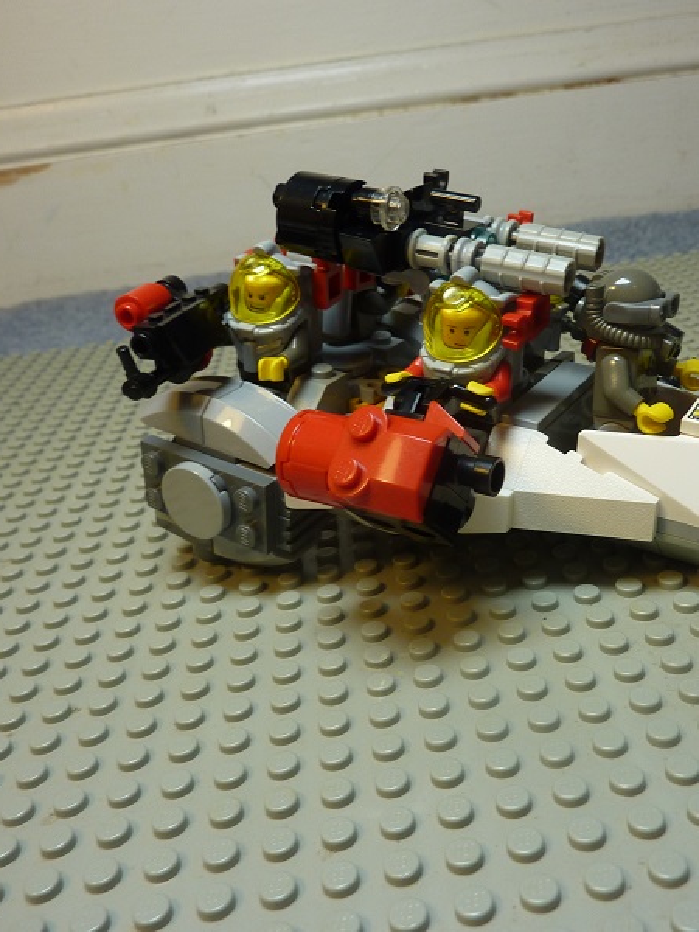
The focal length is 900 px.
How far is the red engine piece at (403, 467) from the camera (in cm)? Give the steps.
Opposite edges: (281, 435), (502, 482)
Actual size ~ 4.0 cm
Apparent size = sqrt((502 - 281)**2 + (482 - 435)**2) = 226 px
Distance from the camera = focal length * actual size / apparent size = 900 * 4.0 / 226 = 15.9 cm
